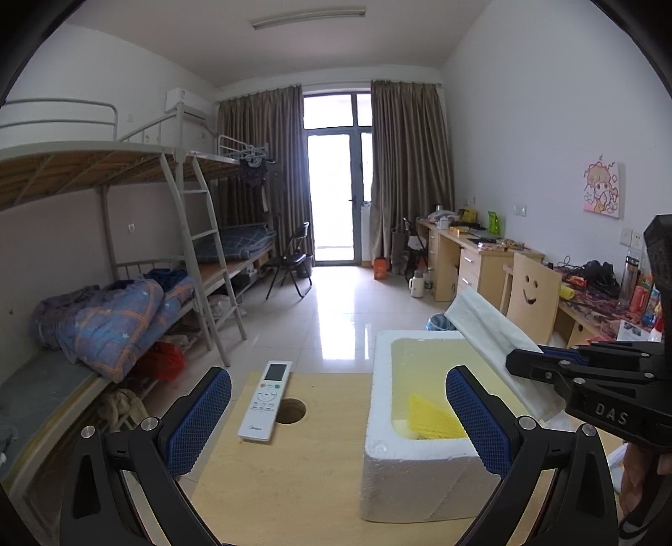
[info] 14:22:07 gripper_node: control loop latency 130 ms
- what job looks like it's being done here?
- handling items around a foam box
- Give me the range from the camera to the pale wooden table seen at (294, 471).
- About 27.4 cm.
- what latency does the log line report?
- the log reports a control loop latency of 130 ms.
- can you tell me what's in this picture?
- it's a wide view of a dorm-style room with bunk beds, desks and a bright glass door, with a gripper over a pale wooden table that has a remote and a white foam box on it.
